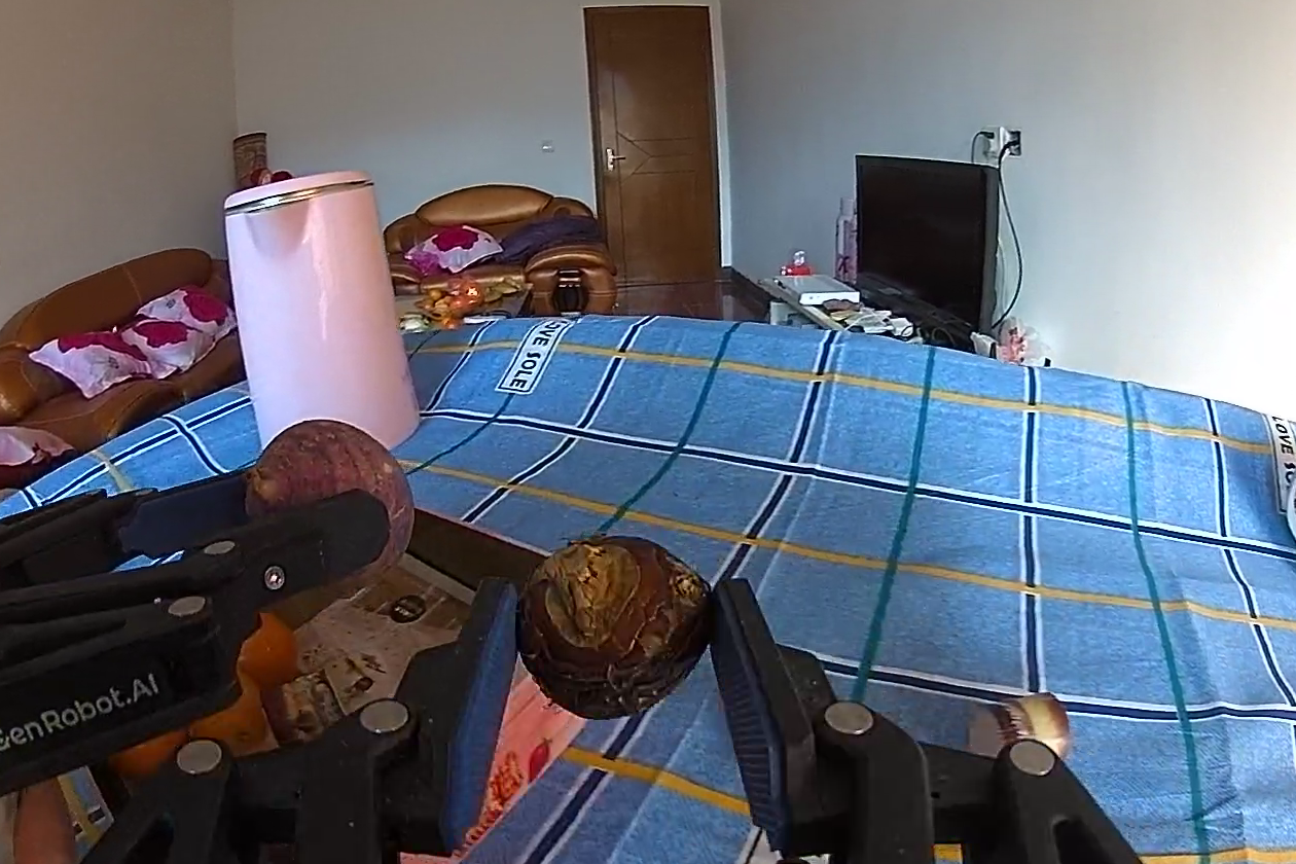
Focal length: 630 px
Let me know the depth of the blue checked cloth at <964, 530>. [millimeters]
about 316 mm

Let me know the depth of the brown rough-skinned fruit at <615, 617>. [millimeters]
about 110 mm

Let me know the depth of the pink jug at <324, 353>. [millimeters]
about 420 mm

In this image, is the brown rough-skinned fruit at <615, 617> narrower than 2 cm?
no

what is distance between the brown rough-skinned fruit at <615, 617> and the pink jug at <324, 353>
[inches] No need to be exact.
about 15 in

